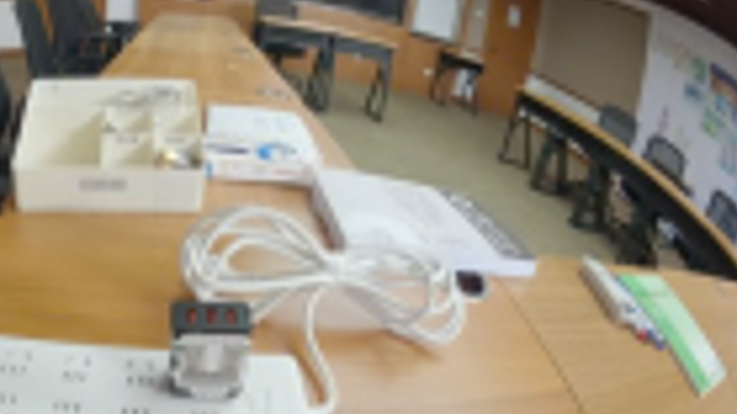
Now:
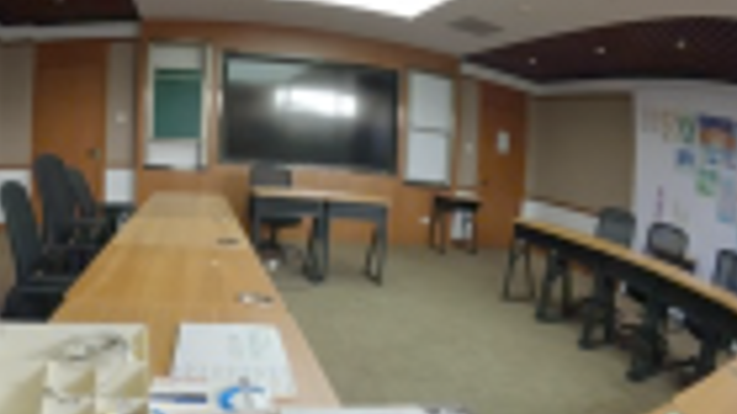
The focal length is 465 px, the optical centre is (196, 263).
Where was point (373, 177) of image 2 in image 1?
[380, 22]
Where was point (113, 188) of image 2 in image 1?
[116, 11]
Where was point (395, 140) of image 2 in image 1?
out of view
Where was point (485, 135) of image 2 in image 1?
[496, 6]
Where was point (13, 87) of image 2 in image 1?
out of view
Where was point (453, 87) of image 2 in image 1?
out of view
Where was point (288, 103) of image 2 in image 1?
out of view
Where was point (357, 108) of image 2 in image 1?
out of view
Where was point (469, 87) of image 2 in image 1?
out of view
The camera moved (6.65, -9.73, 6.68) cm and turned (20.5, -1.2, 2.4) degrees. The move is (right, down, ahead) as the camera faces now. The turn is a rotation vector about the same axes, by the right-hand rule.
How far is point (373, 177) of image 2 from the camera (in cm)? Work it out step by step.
Match in image 1: (380, 22)
Lens distortion: too large to triangulate
Estimated depth ≈ 559.3 cm
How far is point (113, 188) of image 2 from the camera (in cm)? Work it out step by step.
Match in image 1: (116, 11)
Lens distortion: too large to triangulate
Estimated depth ≈ 553.6 cm
